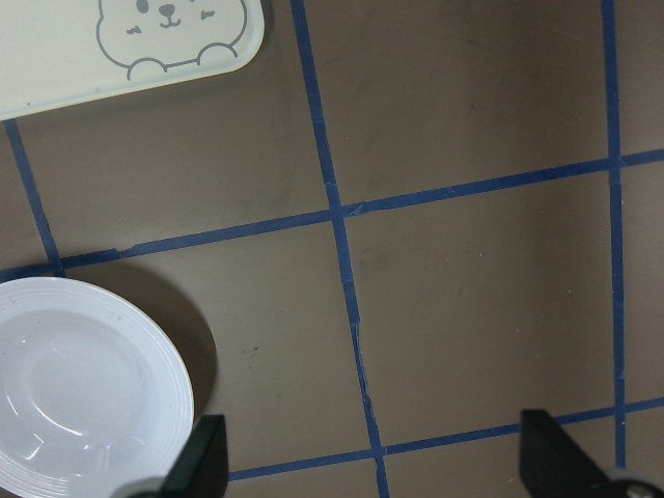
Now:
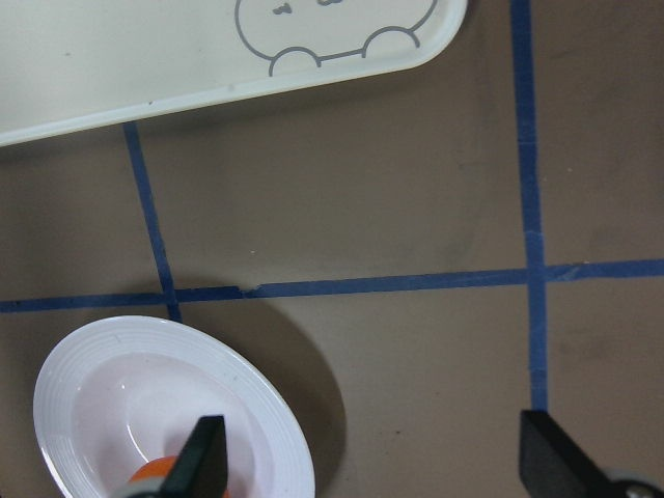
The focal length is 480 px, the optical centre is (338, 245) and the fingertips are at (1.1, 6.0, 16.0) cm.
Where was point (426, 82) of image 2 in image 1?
[245, 82]
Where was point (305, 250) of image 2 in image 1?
[168, 213]
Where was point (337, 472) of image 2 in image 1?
[213, 391]
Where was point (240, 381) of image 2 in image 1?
[123, 319]
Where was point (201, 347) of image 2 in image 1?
[87, 296]
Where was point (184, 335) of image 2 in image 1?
[71, 288]
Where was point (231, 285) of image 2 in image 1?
[110, 248]
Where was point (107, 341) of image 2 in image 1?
[2, 304]
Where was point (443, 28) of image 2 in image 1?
[252, 43]
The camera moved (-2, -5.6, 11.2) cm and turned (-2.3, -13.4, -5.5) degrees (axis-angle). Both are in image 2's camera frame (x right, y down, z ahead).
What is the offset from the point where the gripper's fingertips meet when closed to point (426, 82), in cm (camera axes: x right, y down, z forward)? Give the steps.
Match in image 1: (245, 82)
Lens distortion: small
Corrected for the turn = (245, 82) rotated by (2.3, 13.4, 5.5) degrees = (375, 60)
Parallax in x = 375 - 426 = -51 px
Pixels from centre = 375 - 338 = 37 px
Depth = (focal length * move right - pixels from centre * move ahead) / parallax = (480 * (-2) - 37 * 11.2) / (-51) = (-960 - 414.4) / (-51) = -1374.4 / (-51) = 26.9 cm
Right of the camera = (x - centre x) * depth / focal length = (426 - 338) * 26.9 / 480 = 4.9 cm
Down from the camera = (y - centre y) * depth / focal length = (82 - 245) * 26.9 / 480 = -9.1 cm
Offset = (right, down, depth) - fingertips = (4.9, -9.1, 26.9) - (1.1, 6.0, 16.0) = (3.8, -15.1, 10.9) cm
Between the fingers? no
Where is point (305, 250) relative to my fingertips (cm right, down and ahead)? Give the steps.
Match in image 1: (168, 213)
Lens distortion: small
Corrected for the turn = (168, 213) rotated by (2.3, 13.4, 5.5) degrees = (291, 186)
Parallax in y = 186 - 250 = -64 px
Pixels from centre = 186 - 245 = -59 px
Depth = (focal length * move down - pixels from centre * move ahead) / parallax = (480 * (-5.6) - (-59) * 11.2) / (-64) = (-2688 - (-660.8)) / (-64) = -2027.2 / (-64) = 31.7 cm
Right of the camera = (x - centre x) * depth / focal length = (305 - 338) * 31.7 / 480 = -2.2 cm
Down from the camera = (y - centre y) * depth / focal length = (250 - 245) * 31.7 / 480 = 0.3 cm
Offset = (right, down, depth) - fingertips = (-2.2, 0.3, 31.7) - (1.1, 6.0, 16.0) = (-3.3, -5.7, 15.7) cm
Between the fingers? no
